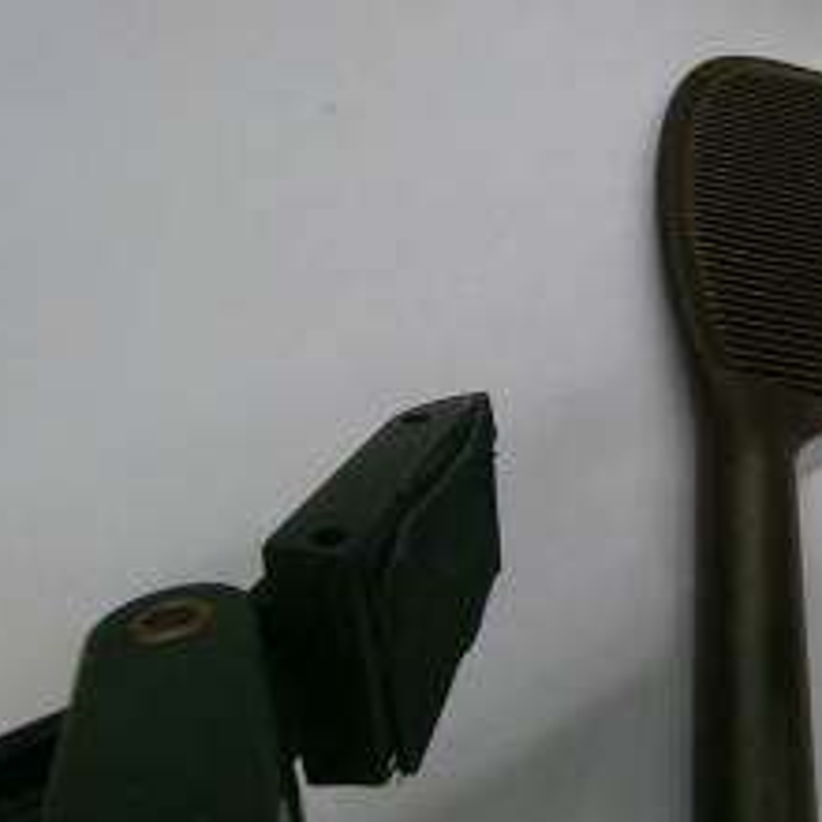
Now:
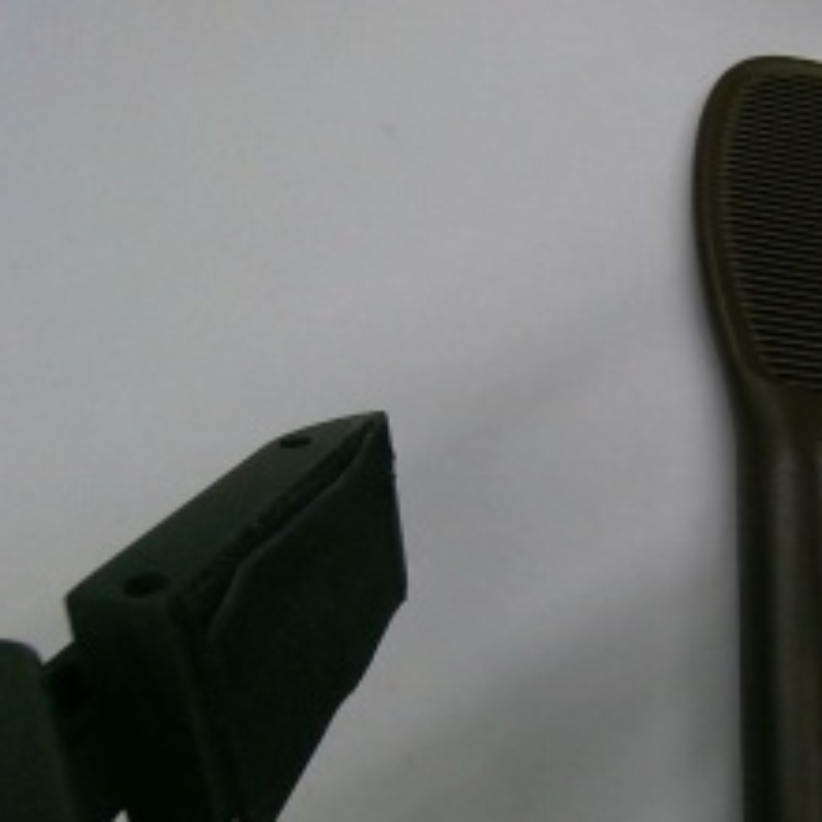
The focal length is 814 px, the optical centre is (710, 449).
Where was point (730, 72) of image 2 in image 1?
[696, 72]
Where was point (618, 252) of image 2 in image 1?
[574, 243]
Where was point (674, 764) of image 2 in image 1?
[617, 806]
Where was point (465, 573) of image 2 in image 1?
hidden
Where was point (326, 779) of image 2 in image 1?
out of view
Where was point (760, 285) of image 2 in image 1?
[727, 278]
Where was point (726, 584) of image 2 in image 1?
[684, 598]
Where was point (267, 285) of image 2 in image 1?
[182, 263]
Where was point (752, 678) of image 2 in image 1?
[710, 701]
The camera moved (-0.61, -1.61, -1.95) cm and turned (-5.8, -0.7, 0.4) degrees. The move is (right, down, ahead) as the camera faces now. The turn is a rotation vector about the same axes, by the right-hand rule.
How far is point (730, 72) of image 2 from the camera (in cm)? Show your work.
In image 1: (696, 72)
Lens distortion: small
Corrected for the turn = (696, 72) rotated by (5.8, 0.7, -0.4) degrees = (702, -33)
Shift in y = -33 - 72 = -105 px
Pixels from centre = -33 - 449 = -482 px
Depth = (focal length * move down - pixels from centre * move ahead) / shift = (814 * (-1.61) - (-482) * (-1.95)) / (-105) = (-1310.54 - 939.9) / (-105) = -2250.44 / (-105) = 21.4 cm
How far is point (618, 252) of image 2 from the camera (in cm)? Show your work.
In image 1: (574, 243)
Lens distortion: small
Corrected for the turn = (574, 243) rotated by (5.8, 0.7, -0.4) degrees = (578, 154)
Shift in y = 154 - 252 = -98 px
Pixels from centre = 154 - 449 = -295 px
Depth = (focal length * move down - pixels from centre * move ahead) / shift = (814 * (-1.61) - (-295) * (-1.95)) / (-98) = (-1310.54 - 575.25) / (-98) = -1885.79 / (-98) = 19.2 cm
